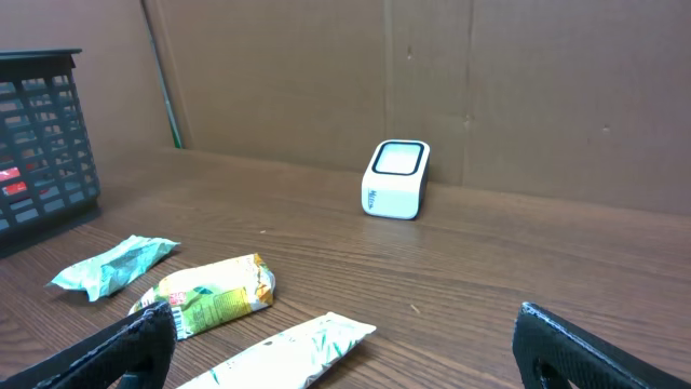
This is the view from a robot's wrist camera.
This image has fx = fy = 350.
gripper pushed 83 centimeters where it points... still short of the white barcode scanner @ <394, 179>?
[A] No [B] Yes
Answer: A
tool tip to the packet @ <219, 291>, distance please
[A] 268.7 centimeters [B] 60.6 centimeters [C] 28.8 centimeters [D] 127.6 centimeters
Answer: C
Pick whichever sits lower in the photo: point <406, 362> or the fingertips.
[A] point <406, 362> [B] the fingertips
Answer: A
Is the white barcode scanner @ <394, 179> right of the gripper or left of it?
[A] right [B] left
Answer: A
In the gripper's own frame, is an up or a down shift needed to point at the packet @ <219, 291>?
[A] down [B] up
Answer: A
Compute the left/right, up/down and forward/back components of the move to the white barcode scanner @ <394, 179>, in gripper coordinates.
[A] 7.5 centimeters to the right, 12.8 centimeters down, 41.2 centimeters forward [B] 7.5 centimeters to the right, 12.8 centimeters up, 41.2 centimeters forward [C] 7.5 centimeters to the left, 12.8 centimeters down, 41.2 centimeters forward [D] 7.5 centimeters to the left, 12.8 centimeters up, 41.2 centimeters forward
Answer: A
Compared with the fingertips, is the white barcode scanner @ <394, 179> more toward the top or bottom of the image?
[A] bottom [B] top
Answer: B
